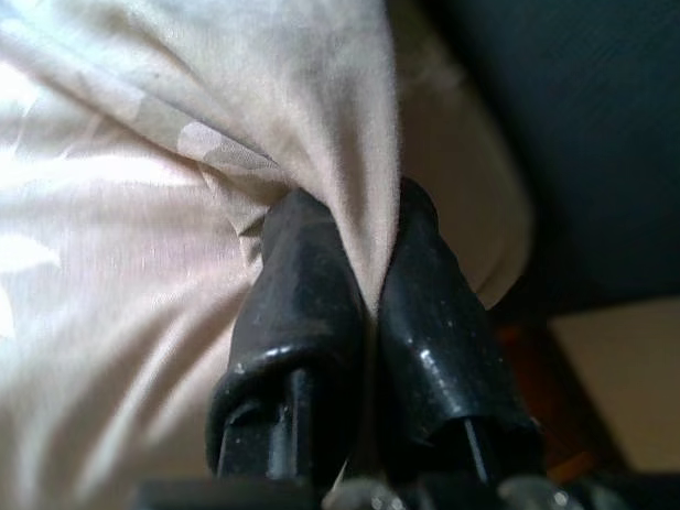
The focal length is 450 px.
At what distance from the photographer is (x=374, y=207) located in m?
0.064

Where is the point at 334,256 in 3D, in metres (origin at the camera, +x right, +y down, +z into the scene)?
(-0.001, 0.000, 0.062)

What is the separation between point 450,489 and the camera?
54mm

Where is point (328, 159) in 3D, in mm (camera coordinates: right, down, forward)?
(-2, -14, 64)

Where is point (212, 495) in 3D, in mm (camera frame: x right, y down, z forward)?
(-14, 26, 48)

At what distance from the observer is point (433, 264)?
60 mm

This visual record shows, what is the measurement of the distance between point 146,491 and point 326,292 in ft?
0.099

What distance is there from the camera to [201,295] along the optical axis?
94 mm

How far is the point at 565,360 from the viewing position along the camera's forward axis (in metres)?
0.907

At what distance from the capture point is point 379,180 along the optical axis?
0.213 ft

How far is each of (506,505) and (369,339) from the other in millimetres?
25

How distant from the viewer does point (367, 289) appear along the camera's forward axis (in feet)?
0.200

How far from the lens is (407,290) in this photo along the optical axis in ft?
0.190

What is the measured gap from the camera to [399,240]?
63mm
